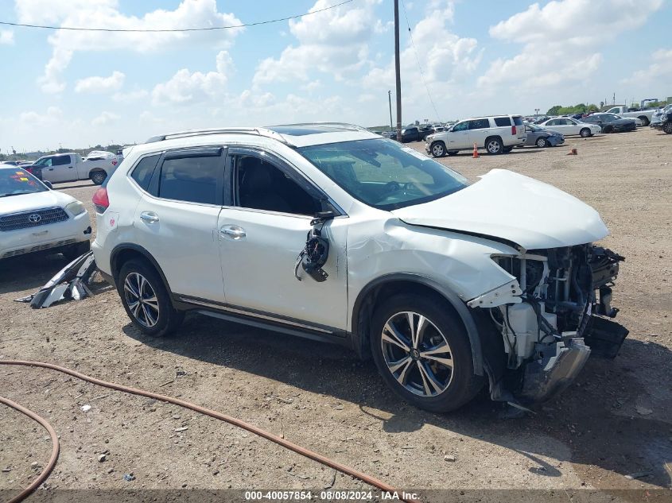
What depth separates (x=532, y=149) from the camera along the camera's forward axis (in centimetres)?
2839

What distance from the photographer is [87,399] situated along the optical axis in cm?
443

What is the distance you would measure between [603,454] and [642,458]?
20 cm

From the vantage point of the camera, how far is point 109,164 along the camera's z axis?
28.0 m

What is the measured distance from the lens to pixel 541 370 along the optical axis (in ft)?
10.7

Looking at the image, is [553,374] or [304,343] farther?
[304,343]

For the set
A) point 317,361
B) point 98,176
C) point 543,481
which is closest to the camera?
point 543,481

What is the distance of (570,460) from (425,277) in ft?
4.39

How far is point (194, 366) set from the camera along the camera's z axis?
4.88 metres

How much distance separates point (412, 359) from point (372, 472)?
802mm

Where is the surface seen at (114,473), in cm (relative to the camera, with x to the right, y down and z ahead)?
(-138, 138, 342)

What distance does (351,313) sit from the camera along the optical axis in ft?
12.8

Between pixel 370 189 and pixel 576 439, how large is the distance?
2172 millimetres

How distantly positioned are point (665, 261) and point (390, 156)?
13.2ft

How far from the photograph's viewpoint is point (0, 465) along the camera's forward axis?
361 centimetres

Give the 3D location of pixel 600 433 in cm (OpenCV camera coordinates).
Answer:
(163, 113, 339)

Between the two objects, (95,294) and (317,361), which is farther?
(95,294)

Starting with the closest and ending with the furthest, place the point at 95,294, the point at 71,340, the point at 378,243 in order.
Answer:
the point at 378,243, the point at 71,340, the point at 95,294

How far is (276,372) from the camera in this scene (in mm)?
4613

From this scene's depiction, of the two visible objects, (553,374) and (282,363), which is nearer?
(553,374)

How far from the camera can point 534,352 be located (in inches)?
132

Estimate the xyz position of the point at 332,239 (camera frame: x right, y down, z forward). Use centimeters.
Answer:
(-3, -8, 389)

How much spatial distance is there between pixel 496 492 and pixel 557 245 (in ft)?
4.75
